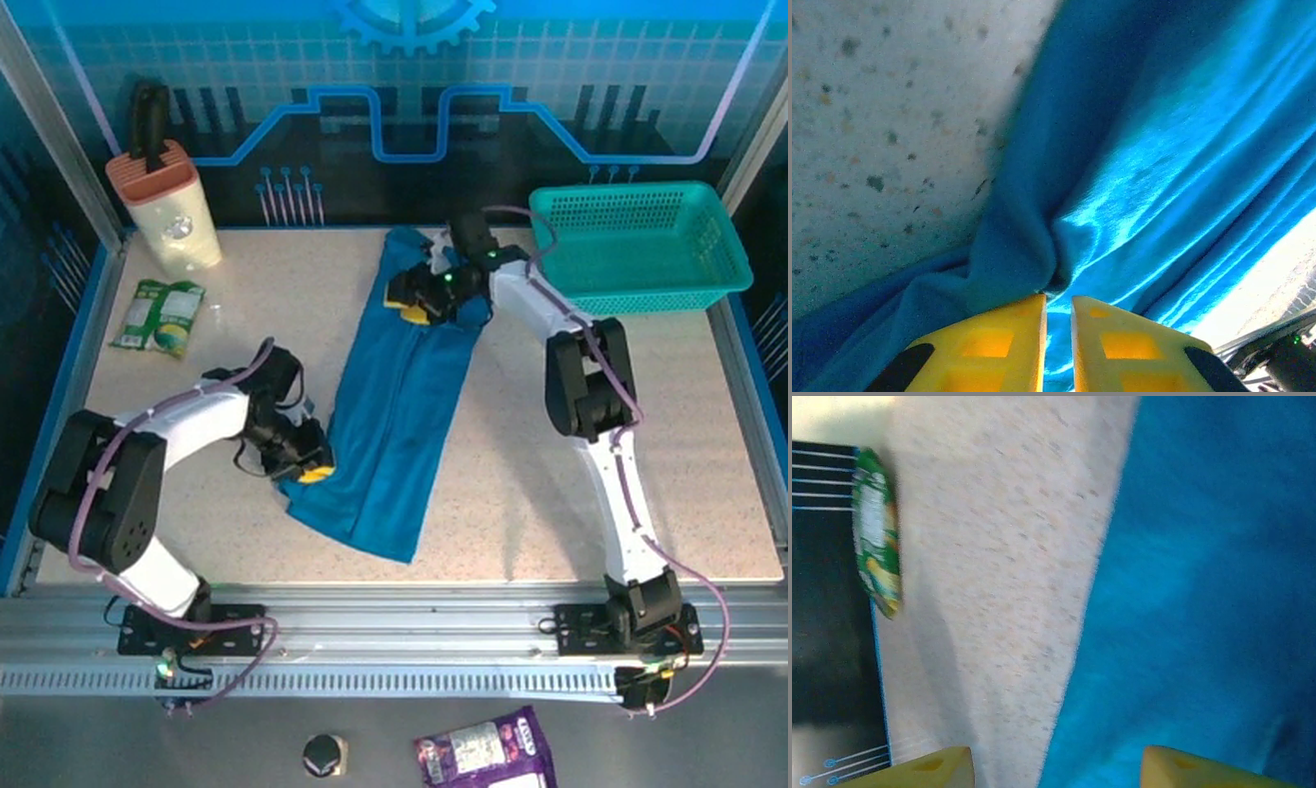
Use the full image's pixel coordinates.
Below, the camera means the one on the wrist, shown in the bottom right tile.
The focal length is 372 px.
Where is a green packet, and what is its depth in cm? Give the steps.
Location: (876, 547)
Edges: (870, 448), (881, 612)
Size in pixels = √((881 - 870)² + (612 - 448)²) = 164 px
Actual size ≈ 18.0 cm
Distance = focal length × actual size / size in pixels = 372 × 18.0 / 164 = 40.8 cm
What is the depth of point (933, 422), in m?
0.283
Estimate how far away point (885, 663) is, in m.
0.559
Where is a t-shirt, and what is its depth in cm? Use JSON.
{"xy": [1220, 633], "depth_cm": 12.2}
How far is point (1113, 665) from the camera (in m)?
0.160
